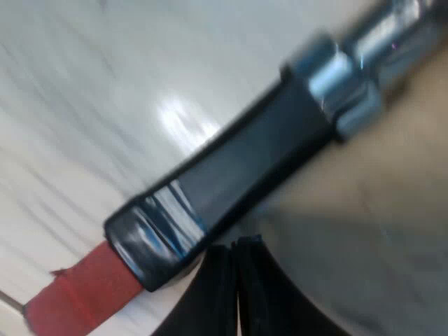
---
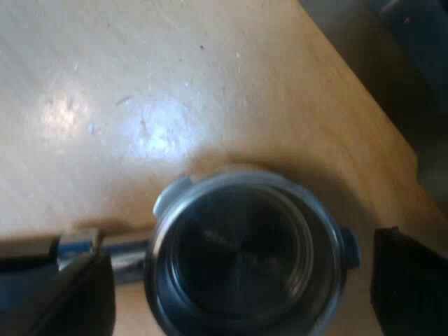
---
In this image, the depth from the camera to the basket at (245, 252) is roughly 14cm.
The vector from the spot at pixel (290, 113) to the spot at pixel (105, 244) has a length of 8cm.
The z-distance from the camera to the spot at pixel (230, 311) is 14cm.
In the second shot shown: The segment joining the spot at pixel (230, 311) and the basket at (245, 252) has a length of 2cm.
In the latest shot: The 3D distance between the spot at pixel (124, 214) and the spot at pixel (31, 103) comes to 5cm.
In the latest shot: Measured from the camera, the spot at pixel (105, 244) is 15cm away.
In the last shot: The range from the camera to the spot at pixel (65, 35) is 15cm.
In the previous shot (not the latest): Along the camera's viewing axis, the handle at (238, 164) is 11cm out.
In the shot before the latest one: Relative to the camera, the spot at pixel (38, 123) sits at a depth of 15cm.
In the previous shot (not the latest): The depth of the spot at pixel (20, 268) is 17cm.
